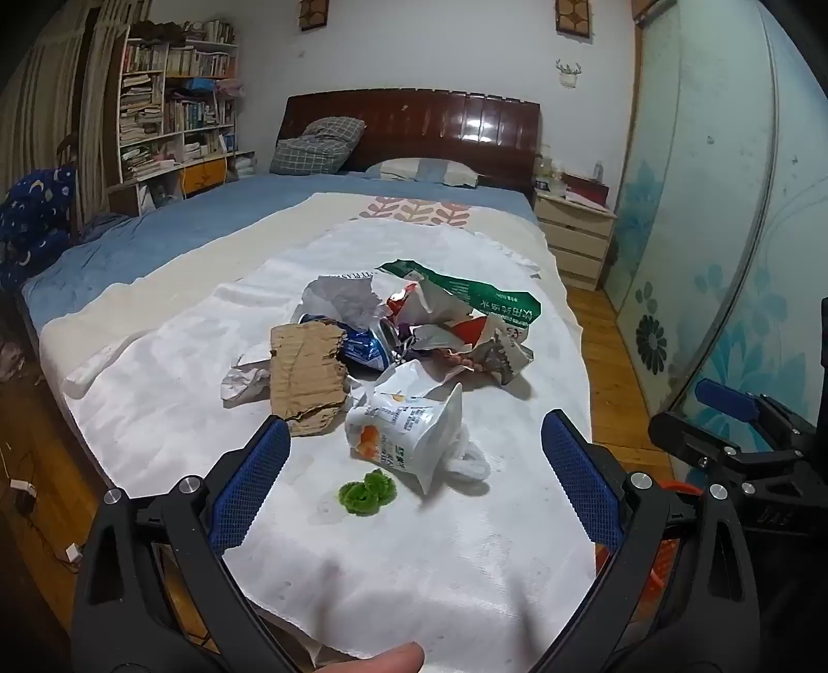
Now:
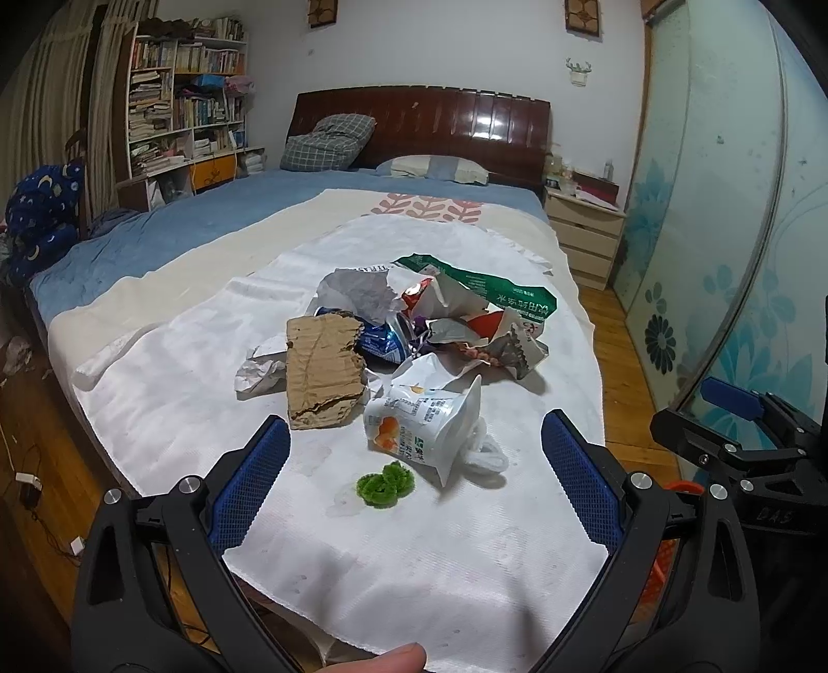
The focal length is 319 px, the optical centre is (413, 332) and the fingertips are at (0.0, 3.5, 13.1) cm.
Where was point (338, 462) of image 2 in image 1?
[321, 470]
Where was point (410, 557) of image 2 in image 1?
[392, 565]
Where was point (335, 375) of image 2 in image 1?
[318, 383]
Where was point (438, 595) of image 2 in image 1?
[421, 602]
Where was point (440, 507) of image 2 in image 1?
[423, 515]
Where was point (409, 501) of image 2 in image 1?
[391, 509]
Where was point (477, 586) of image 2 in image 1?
[460, 593]
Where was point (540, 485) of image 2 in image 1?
[525, 491]
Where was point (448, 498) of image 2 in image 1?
[430, 505]
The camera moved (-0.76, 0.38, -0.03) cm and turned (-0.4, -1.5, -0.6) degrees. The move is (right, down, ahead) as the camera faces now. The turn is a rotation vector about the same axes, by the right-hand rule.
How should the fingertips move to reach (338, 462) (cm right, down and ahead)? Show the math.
Match in image 1: (321, 470)
Lens distortion: too large to triangulate
Estimated depth ≈ 19.3 cm
Right of the camera ≈ -4.9 cm
Down from the camera ≈ 8.5 cm
Offset = (right, down, depth) - fingertips = (-4.9, 8.5, 19.3) - (0.0, 3.5, 13.1) = (-4.9, 5.0, 6.2) cm
Is that point where the fingertips would close? no
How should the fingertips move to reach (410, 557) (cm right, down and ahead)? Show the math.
Match in image 1: (392, 565)
Lens distortion: too large to triangulate
Estimated depth ≈ 14.6 cm
Right of the camera ≈ -0.2 cm
Down from the camera ≈ 12.7 cm
Offset = (right, down, depth) - fingertips = (-0.2, 12.7, 14.6) - (0.0, 3.5, 13.1) = (-0.2, 9.2, 1.5) cm
Is that point where the fingertips would close? no
